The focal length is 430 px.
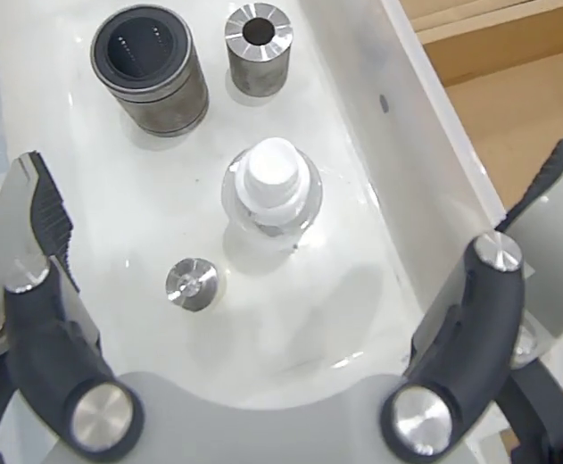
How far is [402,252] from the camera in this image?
260mm

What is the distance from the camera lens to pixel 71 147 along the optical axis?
26.3 centimetres

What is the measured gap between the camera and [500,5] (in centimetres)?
20.7

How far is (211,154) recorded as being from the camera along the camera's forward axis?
265 millimetres

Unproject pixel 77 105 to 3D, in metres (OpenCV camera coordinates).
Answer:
(-0.135, -0.080, 0.266)

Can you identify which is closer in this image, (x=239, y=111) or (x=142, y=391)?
(x=142, y=391)

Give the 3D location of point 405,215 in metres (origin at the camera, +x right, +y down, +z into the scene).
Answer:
(0.068, -0.009, 0.244)

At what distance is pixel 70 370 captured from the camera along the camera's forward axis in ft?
0.247

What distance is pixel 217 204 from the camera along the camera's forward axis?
263 millimetres

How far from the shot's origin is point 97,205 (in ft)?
0.855

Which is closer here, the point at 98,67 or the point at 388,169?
the point at 98,67

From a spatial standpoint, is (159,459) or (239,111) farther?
(239,111)

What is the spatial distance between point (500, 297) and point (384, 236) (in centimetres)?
18.3

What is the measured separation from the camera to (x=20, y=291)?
84mm

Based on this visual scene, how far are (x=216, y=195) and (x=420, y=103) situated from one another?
0.136 metres

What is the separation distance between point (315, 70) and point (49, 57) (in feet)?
0.592

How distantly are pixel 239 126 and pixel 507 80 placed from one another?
18.4 centimetres
